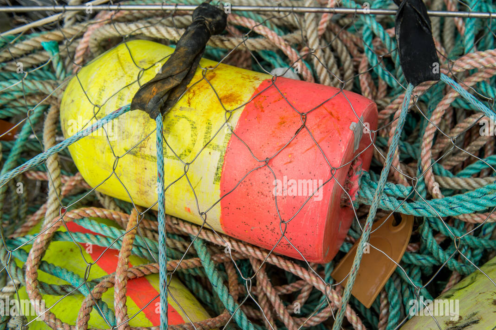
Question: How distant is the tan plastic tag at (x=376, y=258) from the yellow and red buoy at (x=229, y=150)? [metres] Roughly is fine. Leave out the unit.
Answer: 0.18

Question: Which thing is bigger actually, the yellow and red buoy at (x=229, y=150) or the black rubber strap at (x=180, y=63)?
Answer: yellow and red buoy

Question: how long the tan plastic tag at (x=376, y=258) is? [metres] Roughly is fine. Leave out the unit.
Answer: 0.09

